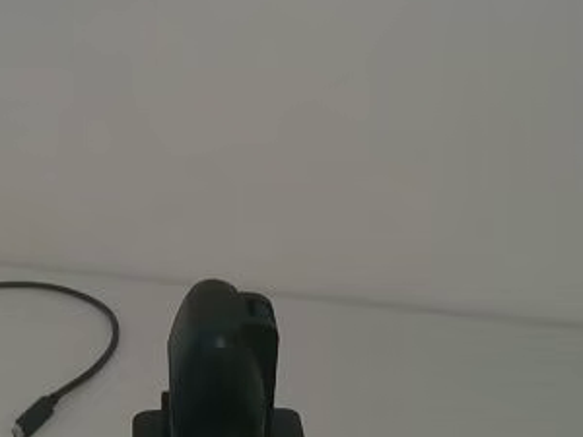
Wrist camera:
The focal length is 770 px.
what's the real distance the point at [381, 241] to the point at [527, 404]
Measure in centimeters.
16.3 centimetres

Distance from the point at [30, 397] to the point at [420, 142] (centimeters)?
32.0 centimetres

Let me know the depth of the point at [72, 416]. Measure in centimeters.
43.5 centimetres

